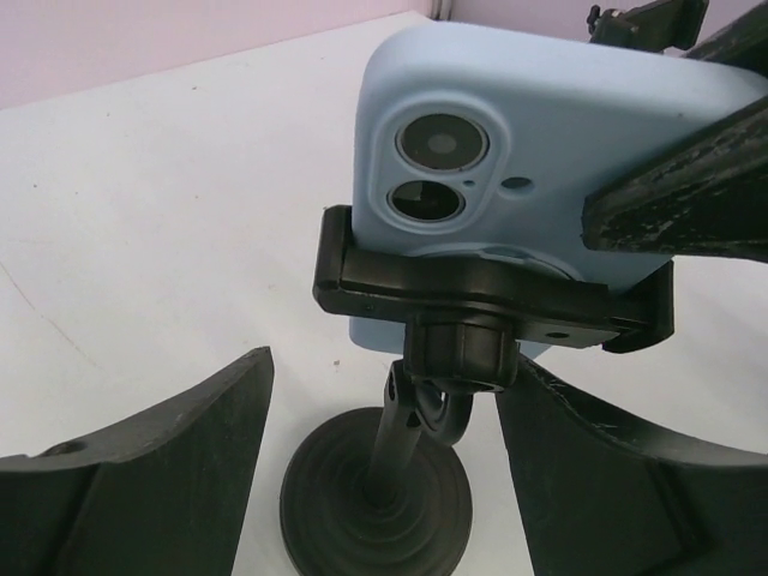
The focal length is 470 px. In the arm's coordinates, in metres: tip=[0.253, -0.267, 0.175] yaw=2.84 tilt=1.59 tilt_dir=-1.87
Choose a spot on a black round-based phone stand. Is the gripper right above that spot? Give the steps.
Black round-based phone stand: at (382, 493)
Going straight down, the gripper lands at: (382, 347)
Gap right in the image ≈ 0.015 m
Gap up in the image ≈ 0.000 m
Image right, in the arm's axes = (cos(yaw), sin(yaw)) = (cos(2.84), sin(2.84)) = (-0.955, 0.297)
Image up, in the arm's axes = (-sin(yaw), cos(yaw)) = (-0.297, -0.955)
Move = gap right × image right + gap up × image up = 0.015 × (-0.955, 0.297) + 0.000 × (-0.297, -0.955) = (-0.014, 0.004) m
Target = tip + move = (0.253, -0.267) + (-0.014, 0.004) = (0.239, -0.263) m
Length of the move = √((-0.014)² + 0.004²) = 0.015 m
Lined up (within 0.02 m)? 0.015 < 0.02, so yes
